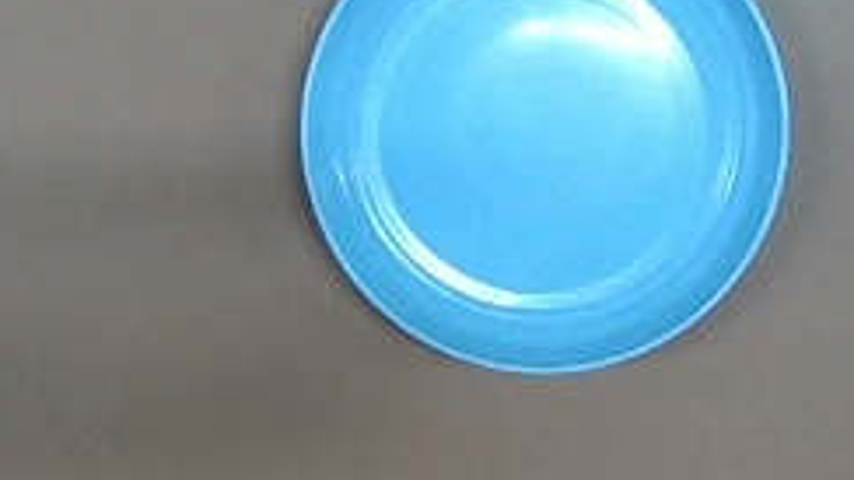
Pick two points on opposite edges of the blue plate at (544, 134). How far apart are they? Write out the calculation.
Real size ~ 19.7 cm
Opposite edges: (302, 131), (789, 131)
Apparent size = 789 - 302 = 487 px
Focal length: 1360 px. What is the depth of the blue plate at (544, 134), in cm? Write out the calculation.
Depth = focal length * real size / apparent size = 1360 * 19.7 / 487 = 55.0 cm
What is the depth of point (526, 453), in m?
0.593
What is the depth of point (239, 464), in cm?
60.1
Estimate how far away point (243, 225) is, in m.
0.586
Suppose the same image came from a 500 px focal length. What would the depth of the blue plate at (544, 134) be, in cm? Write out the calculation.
Depth = focal length * real size / apparent size = 500 * 19.7 / 487 = 20.2 cm
